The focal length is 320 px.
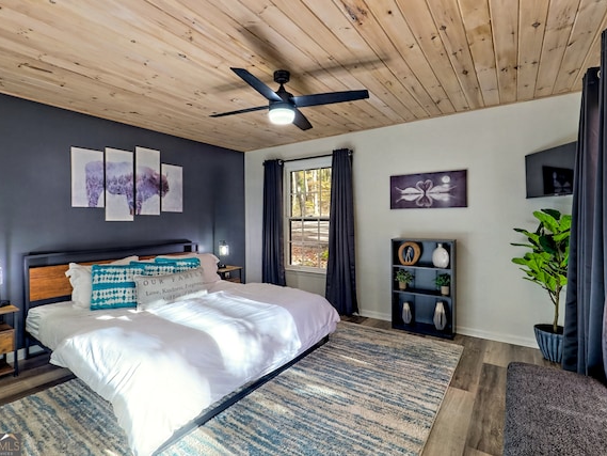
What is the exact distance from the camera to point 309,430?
6.92ft

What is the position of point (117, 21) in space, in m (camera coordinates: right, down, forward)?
(-1.15, -1.27, 1.94)

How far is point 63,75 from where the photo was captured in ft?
8.60

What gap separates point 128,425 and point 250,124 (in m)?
3.37

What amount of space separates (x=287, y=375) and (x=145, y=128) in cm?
352

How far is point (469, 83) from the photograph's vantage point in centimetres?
300

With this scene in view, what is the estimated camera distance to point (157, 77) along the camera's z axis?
8.86 feet

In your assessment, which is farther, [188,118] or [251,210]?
[251,210]

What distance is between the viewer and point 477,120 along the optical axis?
374 cm

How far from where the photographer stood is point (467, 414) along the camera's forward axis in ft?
7.60

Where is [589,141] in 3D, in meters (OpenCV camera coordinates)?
(1.54, -0.47, 1.77)

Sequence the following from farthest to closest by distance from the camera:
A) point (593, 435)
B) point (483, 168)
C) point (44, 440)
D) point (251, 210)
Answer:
point (251, 210) > point (483, 168) > point (44, 440) > point (593, 435)

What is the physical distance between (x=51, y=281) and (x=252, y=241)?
3038 mm

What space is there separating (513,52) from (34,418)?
4345 mm

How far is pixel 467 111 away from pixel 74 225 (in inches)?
184

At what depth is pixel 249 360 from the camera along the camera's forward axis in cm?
235

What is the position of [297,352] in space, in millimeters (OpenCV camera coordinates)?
(-61, 1124, 2871)

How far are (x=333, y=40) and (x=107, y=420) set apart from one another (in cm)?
306

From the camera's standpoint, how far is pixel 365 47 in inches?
91.5

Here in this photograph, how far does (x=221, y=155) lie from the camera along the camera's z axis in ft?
17.3

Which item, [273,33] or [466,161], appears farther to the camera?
[466,161]

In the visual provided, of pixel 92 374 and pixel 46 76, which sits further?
pixel 46 76

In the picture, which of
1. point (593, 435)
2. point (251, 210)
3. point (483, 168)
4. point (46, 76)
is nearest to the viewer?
point (593, 435)
